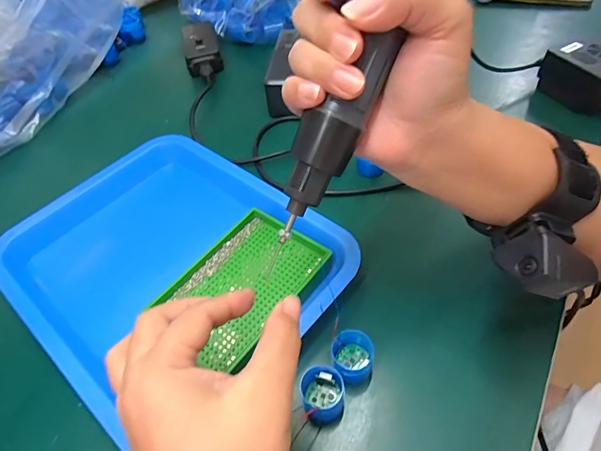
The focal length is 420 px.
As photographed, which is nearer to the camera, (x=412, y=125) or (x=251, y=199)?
(x=412, y=125)

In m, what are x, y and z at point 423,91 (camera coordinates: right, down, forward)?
(0.060, -0.065, 0.200)

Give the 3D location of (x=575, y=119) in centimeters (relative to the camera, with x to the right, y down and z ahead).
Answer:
(31.8, -12.2, 47.9)

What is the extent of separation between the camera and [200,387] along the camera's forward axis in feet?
0.59

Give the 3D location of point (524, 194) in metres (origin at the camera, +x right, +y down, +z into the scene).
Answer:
(0.134, -0.018, 0.248)

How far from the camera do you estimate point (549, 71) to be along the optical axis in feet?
1.61

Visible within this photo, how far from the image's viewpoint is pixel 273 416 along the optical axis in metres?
0.17

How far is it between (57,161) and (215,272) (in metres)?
0.34

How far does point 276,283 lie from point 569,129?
0.40 m

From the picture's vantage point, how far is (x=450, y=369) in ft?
1.14

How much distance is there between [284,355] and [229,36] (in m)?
0.60

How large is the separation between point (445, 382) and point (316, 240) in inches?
6.27

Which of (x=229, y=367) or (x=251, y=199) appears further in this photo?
(x=251, y=199)

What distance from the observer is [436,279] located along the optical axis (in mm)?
355

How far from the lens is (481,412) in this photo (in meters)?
0.34

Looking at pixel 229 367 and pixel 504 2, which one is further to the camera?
pixel 504 2

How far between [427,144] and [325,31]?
3.09 inches

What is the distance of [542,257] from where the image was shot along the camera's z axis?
22.8 cm

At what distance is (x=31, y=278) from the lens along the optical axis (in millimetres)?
364

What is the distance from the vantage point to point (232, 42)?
0.66 metres

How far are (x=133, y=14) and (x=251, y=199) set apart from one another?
495 millimetres

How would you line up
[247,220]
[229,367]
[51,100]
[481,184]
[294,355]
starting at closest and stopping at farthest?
[294,355], [481,184], [229,367], [247,220], [51,100]

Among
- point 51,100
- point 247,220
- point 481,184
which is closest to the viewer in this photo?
point 481,184
